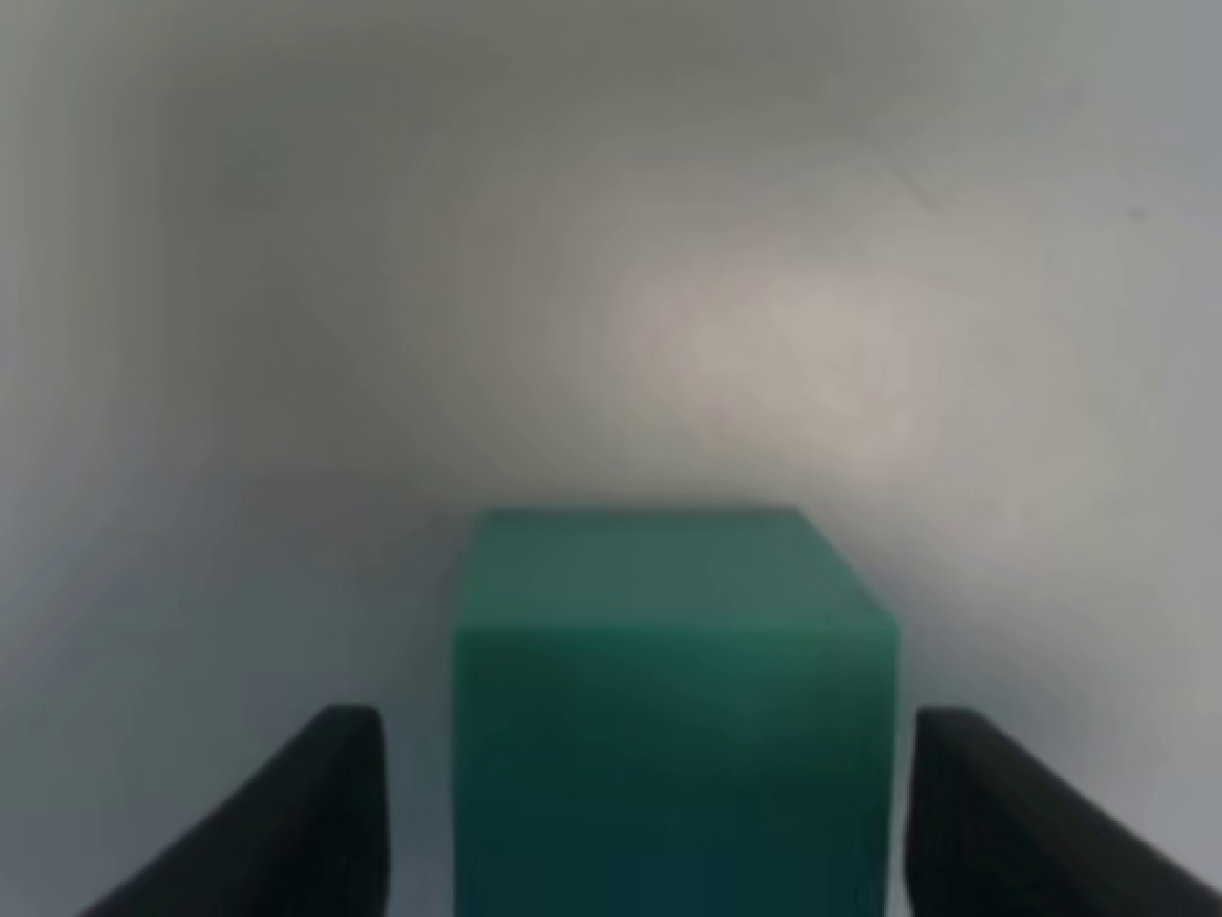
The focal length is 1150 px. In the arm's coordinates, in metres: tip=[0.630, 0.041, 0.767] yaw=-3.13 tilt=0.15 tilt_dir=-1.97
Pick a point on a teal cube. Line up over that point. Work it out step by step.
Teal cube: at (673, 707)
Going straight down, the gripper lands at: (653, 748)
Error right in the picture ≈ 0.000 m
Error up in the picture ≈ 0.011 m
Picture right, in the arm's axes = (cos(yaw), sin(yaw)) = (cos(-3.13), sin(-3.13)) = (-1.000, -0.012)
Picture up, in the arm's axes = (-sin(yaw), cos(yaw)) = (0.012, -1.000)
Move = error right × picture right + error up × picture up = 0.000 × (-1.000, -0.012) + 0.011 × (0.012, -1.000) = (0.000, -0.011) m
New position = tip + move = (0.630, 0.041) + (0.000, -0.011) = (0.630, 0.030) m
Distance to move = √(0.000² + (-0.011)²) = 0.011 m
Lined up to begin with (within 0.02 m)? 0.011 < 0.02, so yes
